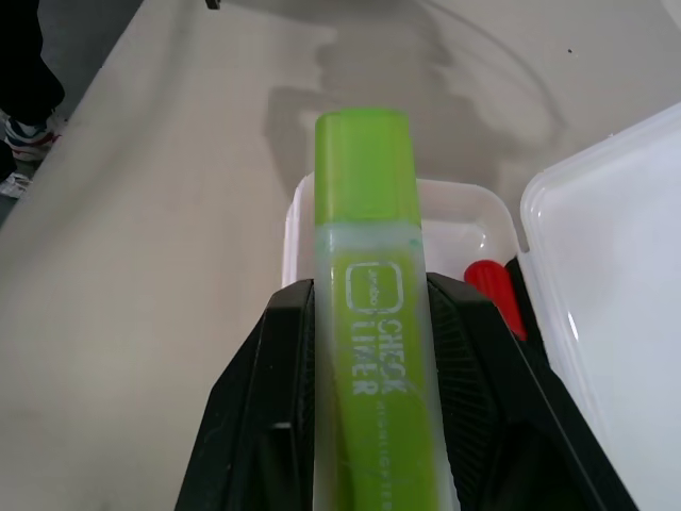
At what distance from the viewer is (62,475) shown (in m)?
0.117

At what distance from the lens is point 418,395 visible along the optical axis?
0.252 ft

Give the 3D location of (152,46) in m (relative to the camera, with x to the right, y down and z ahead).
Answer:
(-0.094, -0.108, 0.215)

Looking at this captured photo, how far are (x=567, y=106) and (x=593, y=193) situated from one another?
106mm

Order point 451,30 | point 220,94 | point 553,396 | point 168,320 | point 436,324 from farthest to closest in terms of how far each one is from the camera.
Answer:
point 451,30
point 220,94
point 168,320
point 436,324
point 553,396

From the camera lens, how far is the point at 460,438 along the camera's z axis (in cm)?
7.0

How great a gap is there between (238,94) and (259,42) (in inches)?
1.74

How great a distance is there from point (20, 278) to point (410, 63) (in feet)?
0.715

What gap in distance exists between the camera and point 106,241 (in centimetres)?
15.7

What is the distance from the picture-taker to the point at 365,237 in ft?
0.295

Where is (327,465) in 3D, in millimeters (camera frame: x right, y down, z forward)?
(-1, 37, 74)

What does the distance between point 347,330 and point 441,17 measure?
0.266 meters

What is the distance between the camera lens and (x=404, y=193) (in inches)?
3.79

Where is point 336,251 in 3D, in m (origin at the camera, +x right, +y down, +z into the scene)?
(0.000, -0.001, 0.089)

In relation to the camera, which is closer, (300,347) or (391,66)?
(300,347)

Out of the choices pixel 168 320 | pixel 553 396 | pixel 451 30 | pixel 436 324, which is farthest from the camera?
pixel 451 30

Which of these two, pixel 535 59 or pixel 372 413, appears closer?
pixel 372 413

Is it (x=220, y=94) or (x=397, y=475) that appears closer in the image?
(x=397, y=475)

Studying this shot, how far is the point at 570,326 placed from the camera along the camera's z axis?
0.162 meters

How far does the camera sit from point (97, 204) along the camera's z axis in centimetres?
16.4

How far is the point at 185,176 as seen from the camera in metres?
0.177

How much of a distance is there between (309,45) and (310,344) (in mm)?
207

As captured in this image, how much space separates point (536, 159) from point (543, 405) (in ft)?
0.636
